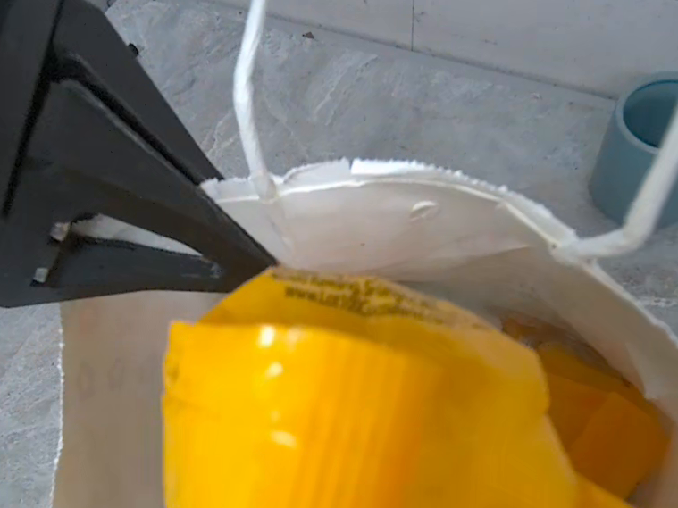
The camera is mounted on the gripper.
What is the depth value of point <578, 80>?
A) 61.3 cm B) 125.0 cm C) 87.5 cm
A
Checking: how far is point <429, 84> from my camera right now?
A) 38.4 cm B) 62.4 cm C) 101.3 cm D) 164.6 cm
B
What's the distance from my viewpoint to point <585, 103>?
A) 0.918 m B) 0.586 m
B
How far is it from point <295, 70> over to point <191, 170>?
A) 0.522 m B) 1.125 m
A
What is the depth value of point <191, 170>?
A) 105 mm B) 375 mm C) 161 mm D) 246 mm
C
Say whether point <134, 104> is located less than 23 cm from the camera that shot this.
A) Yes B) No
A
